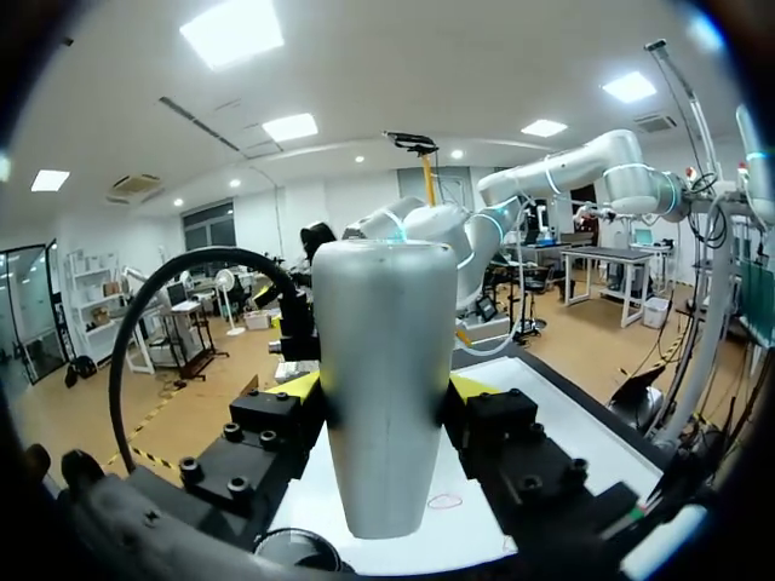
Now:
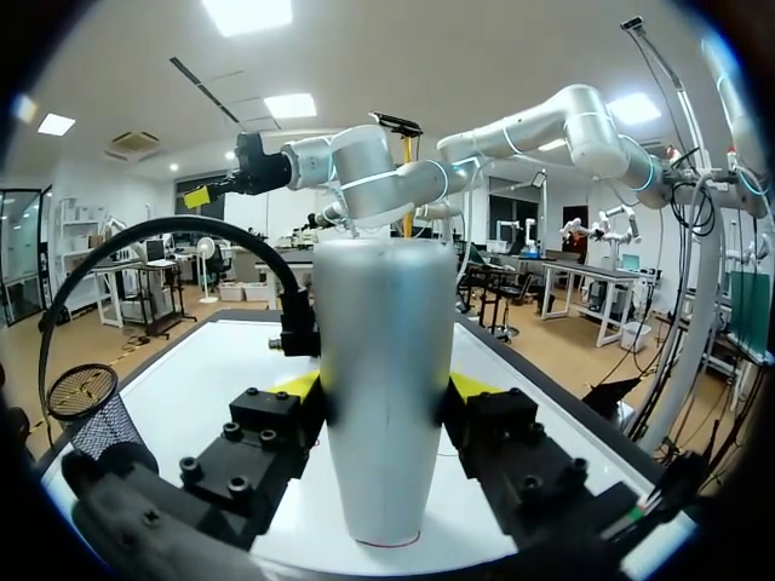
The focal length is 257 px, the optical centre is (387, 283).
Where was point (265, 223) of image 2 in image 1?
[279, 245]
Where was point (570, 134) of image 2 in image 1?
[611, 183]
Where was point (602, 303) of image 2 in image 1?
[621, 282]
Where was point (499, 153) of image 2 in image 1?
[541, 193]
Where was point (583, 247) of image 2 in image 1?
[595, 226]
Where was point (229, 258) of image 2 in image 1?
[249, 285]
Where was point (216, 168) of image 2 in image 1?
[221, 197]
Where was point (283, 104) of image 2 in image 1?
[284, 127]
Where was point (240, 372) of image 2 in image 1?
hidden
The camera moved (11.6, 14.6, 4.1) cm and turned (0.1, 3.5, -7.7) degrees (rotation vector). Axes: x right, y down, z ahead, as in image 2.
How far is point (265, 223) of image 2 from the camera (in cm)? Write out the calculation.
Same point in image 1: (279, 245)
Lens distortion: too large to triangulate
Estimated depth ≈ 474.6 cm
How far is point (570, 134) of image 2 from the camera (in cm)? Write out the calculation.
Same point in image 1: (611, 183)
Lens distortion: too large to triangulate
Estimated depth ≈ 34.1 cm
